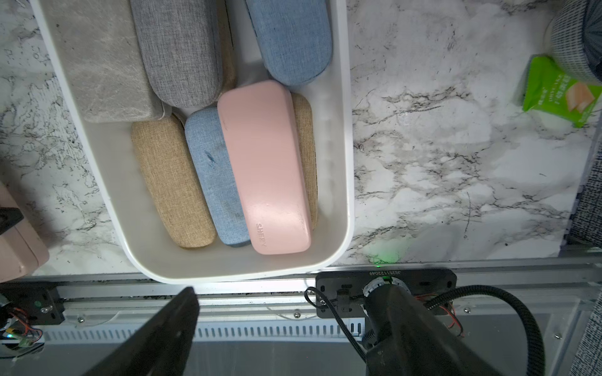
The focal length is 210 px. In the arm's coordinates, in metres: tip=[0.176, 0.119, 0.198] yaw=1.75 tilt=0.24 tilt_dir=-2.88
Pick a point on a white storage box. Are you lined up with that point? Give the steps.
White storage box: at (218, 263)
Where the gripper would land: (298, 207)
Offset right in the image ≈ -0.093 m
Offset up in the image ≈ -0.071 m
Image right, in the arm's axes = (cos(yaw), sin(yaw)) = (cos(1.75), sin(1.75)) = (-0.178, 0.984)
Image up, in the arm's axes = (-sin(yaw), cos(yaw)) = (-0.984, -0.178)
Move = offset right × image right + offset up × image up = -0.093 × (-0.178, 0.984) + (-0.071) × (-0.984, -0.178) = (0.086, -0.079) m
Target = tip + move = (0.176, 0.119) + (0.086, -0.079) = (0.262, 0.040) m
Length of the move = √(0.086² + (-0.079)²) = 0.117 m
Lined up (within 0.02 m)? 0.117 ≥ 0.02, so no
